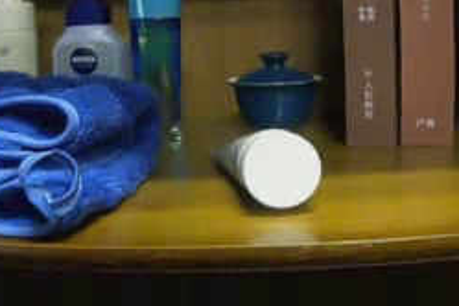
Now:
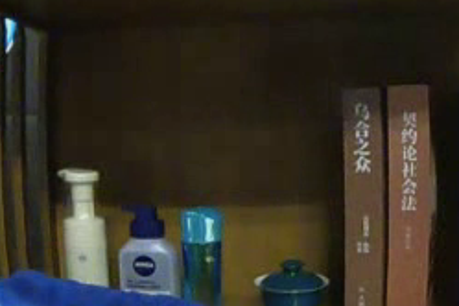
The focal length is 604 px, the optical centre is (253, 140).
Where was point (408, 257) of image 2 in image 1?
[427, 31]
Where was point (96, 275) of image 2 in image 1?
[20, 69]
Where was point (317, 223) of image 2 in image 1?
[308, 19]
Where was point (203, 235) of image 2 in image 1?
[157, 7]
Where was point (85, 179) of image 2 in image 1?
out of view
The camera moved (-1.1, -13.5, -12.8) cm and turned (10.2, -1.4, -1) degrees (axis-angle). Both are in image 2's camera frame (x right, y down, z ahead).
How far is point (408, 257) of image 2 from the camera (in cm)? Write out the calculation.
Same point in image 1: (427, 31)
Lens distortion: too large to triangulate
Depth ≈ 53.6 cm
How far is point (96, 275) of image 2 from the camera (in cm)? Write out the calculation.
Same point in image 1: (20, 69)
Lens distortion: too large to triangulate
Depth ≈ 58.2 cm
